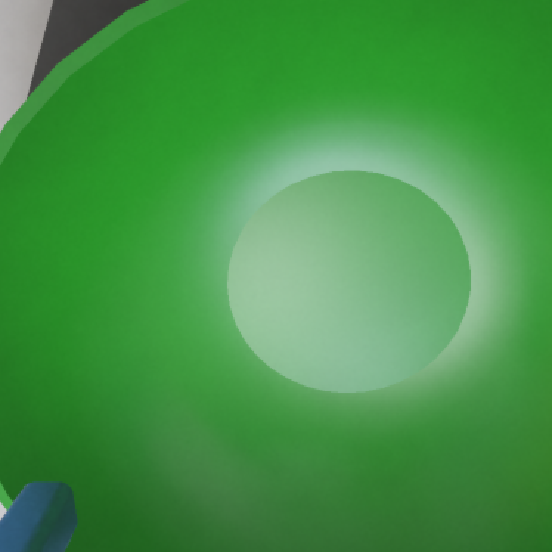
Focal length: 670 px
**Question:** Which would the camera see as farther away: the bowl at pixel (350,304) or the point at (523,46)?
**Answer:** It would be the bowl at pixel (350,304).

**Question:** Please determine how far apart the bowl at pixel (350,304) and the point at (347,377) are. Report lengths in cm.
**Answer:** My estimate is 3 cm.

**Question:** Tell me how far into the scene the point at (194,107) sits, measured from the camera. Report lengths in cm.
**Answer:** About 18 cm from the camera.

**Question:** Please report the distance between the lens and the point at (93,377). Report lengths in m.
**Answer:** Depth: 0.20 m.

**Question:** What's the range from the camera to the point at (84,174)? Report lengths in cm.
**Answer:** About 17 cm.

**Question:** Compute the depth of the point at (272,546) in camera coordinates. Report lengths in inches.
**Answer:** It's 9 in away.

